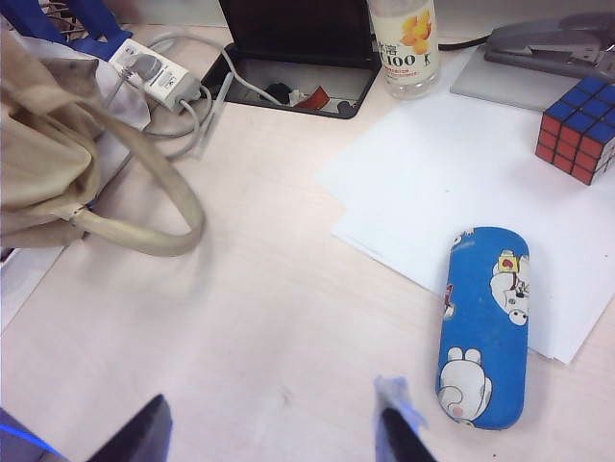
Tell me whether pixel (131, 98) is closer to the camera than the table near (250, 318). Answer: no
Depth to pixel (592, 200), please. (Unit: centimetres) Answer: 39.4 cm, roughly.
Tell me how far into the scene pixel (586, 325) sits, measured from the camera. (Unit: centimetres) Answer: The camera is 34.3 cm from pixel (586, 325).
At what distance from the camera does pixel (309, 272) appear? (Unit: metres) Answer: Approximately 0.440 m.
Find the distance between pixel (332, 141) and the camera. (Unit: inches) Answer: About 20.7 in.
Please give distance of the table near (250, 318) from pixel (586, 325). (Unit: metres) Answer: They're about 0.291 m apart.
